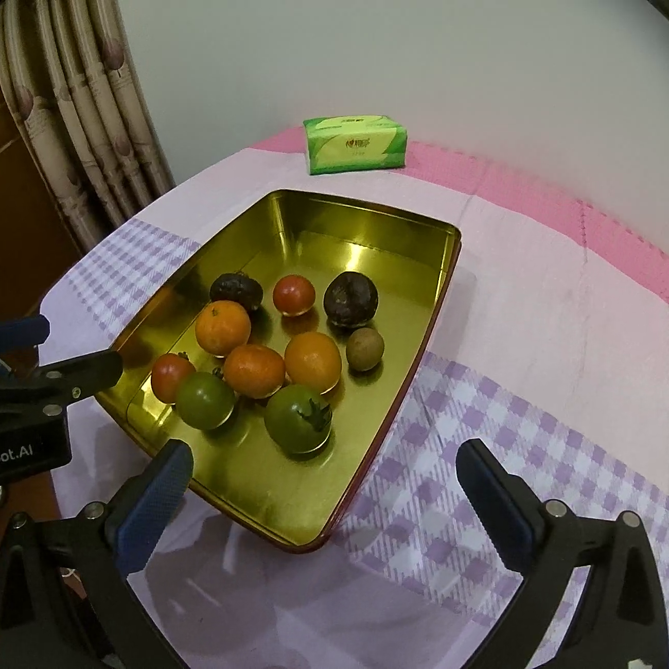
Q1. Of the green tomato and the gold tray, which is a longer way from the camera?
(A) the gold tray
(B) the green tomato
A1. A

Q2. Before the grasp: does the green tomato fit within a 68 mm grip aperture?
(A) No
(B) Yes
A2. B

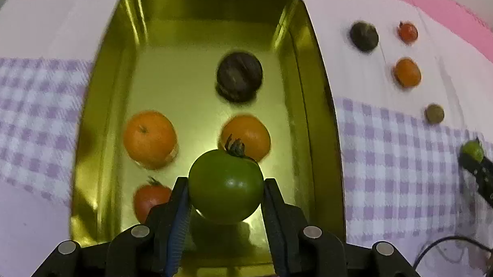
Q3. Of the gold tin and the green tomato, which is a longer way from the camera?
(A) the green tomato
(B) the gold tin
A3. B

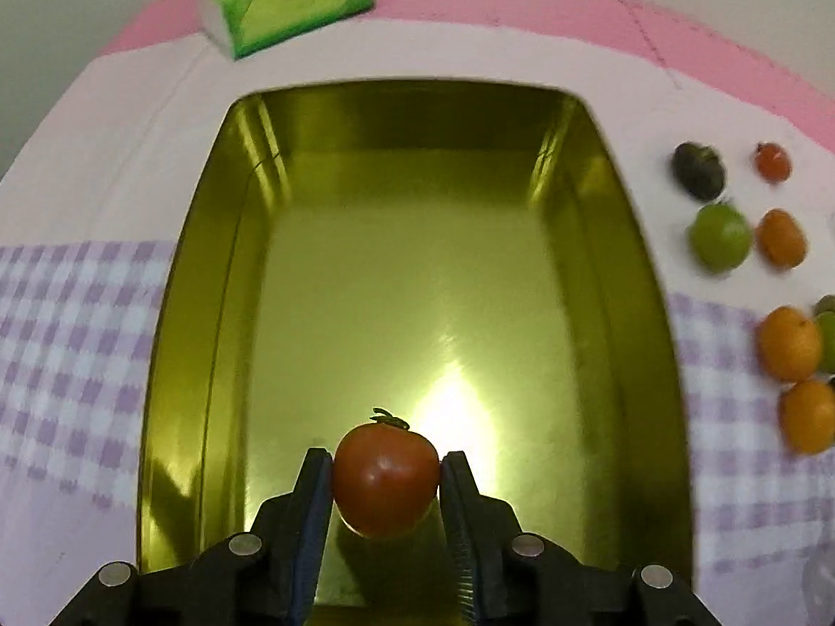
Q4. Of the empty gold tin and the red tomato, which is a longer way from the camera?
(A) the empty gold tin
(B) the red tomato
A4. A

